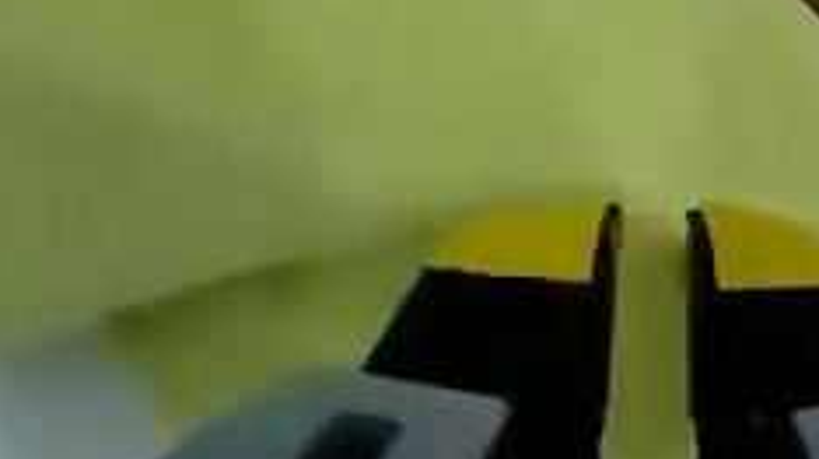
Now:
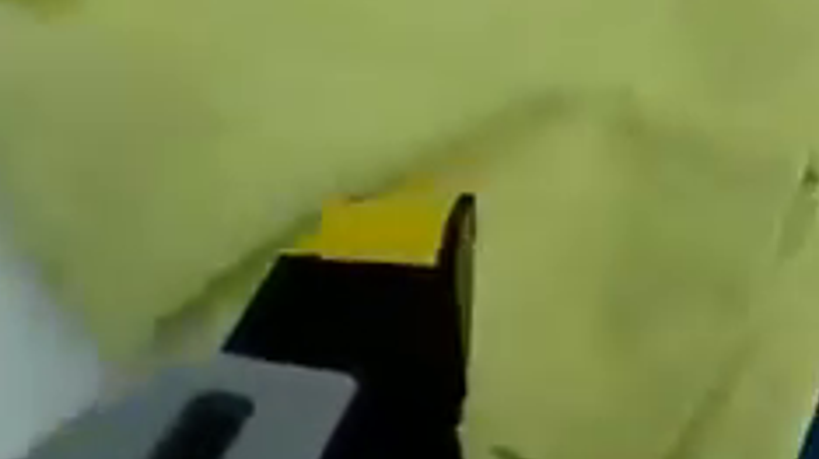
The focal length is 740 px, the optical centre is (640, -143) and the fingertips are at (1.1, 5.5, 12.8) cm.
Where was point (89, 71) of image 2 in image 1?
out of view
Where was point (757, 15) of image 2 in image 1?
out of view
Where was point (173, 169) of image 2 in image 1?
[47, 160]
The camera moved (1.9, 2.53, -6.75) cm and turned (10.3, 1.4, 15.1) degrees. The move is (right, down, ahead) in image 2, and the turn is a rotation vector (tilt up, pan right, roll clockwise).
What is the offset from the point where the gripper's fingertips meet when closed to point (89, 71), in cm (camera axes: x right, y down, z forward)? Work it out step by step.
In image 1: out of view, so can't triangulate
Estimated depth ≈ 17.6 cm
Right of the camera ≈ -17.1 cm
Down from the camera ≈ 6.7 cm
From the fingertips = (right, down, depth) − fingertips = (-17.1, 6.7, 17.6) − (1.1, 5.5, 12.8) = (-18.2, 1.2, 4.8) cm
If I closed now, would that point be between the fingertips? no
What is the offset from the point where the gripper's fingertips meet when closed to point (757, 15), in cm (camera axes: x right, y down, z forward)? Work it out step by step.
In image 1: out of view, so can't triangulate
Estimated depth ≈ 20.7 cm
Right of the camera ≈ 3.4 cm
Down from the camera ≈ 4.5 cm
From the fingertips = (right, down, depth) − fingertips = (3.4, 4.5, 20.7) − (1.1, 5.5, 12.8) = (2.3, -1.0, 7.9) cm
If I closed now, would that point be between the fingertips? no
